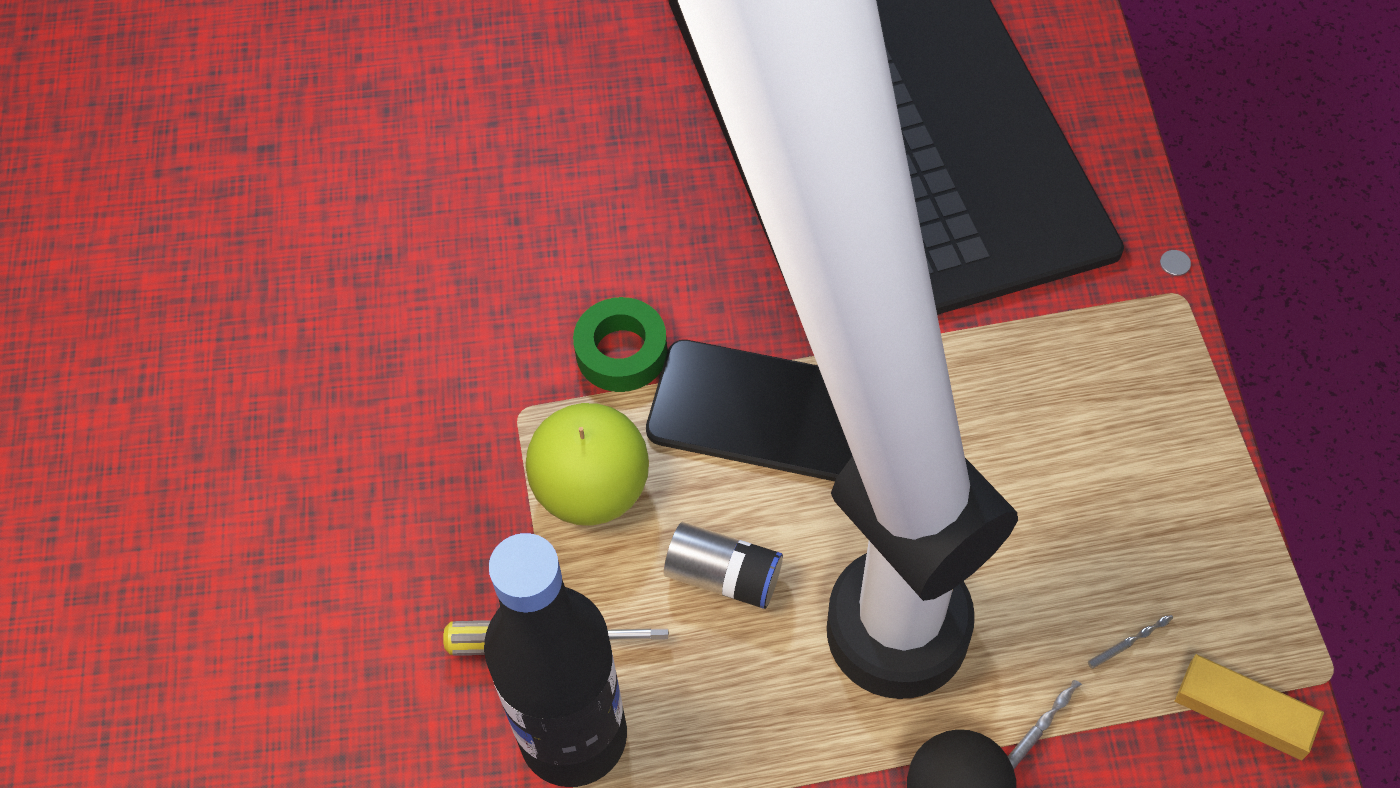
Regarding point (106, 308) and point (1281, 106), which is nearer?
point (106, 308)

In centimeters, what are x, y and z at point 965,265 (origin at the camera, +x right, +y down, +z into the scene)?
(16.8, -8.1, 104.9)

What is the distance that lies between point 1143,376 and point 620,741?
0.393 m

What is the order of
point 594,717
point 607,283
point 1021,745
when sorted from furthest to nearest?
point 607,283 → point 1021,745 → point 594,717

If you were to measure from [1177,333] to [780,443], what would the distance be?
261 mm

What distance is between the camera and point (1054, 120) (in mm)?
1104

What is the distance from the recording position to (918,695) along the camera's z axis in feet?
3.002

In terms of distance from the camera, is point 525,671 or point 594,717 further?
point 594,717

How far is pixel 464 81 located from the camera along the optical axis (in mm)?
1149

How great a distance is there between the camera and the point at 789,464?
3.233 feet

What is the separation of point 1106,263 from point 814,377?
0.677ft

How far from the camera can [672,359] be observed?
1023mm

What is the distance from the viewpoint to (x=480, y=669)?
3.074ft

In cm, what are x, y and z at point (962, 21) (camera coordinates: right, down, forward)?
(18.2, -25.8, 114.8)

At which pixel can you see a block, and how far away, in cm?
(1249, 707), 89.5 cm

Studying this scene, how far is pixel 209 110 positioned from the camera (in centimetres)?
114.2

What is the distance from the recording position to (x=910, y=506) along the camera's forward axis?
2.359ft

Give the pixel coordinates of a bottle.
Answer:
[553, 667]

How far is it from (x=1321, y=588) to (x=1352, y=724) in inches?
6.18
